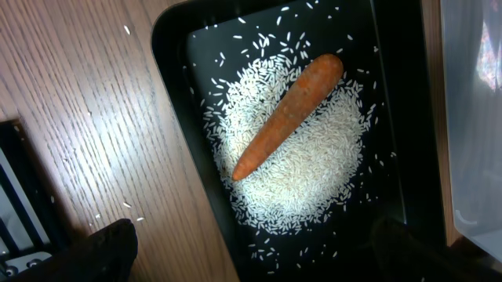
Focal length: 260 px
The carrot @ (318, 79): how wide in inches?
=> 0.8 inches
So how long's the carrot @ (318, 79)?
1. 4.9 inches
2. 8.1 inches
=> 1. 4.9 inches
